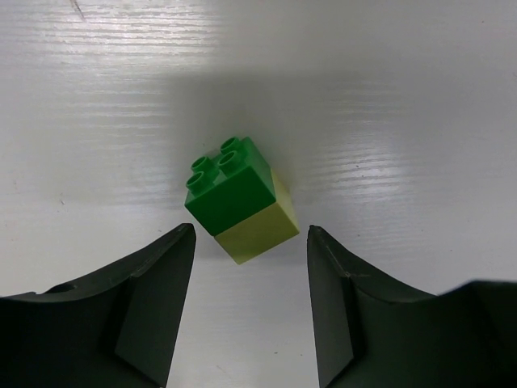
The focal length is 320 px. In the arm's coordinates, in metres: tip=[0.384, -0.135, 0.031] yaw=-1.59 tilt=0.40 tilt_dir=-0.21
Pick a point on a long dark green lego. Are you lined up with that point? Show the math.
Long dark green lego: pixel (230, 186)
Going straight down, the gripper lands at: (245, 232)
Gap right in the picture ≈ -0.006 m
Gap up in the picture ≈ 0.032 m
Picture right, in the arm's axes = (cos(yaw), sin(yaw)) = (cos(-1.59), sin(-1.59)) = (-0.019, -1.000)
Picture up, in the arm's axes = (-sin(yaw), cos(yaw)) = (1.000, -0.019)
Move = gap right × picture right + gap up × picture up = -0.006 × (-0.019, -1.000) + 0.032 × (1.000, -0.019) = (0.032, 0.005) m
Target = tip + move = (0.384, -0.135) + (0.032, 0.005) = (0.416, -0.130) m
Distance to move = √(0.032² + 0.005²) = 0.032 m
Lined up (within 0.02 m)? 0.032 ≥ 0.02, so no
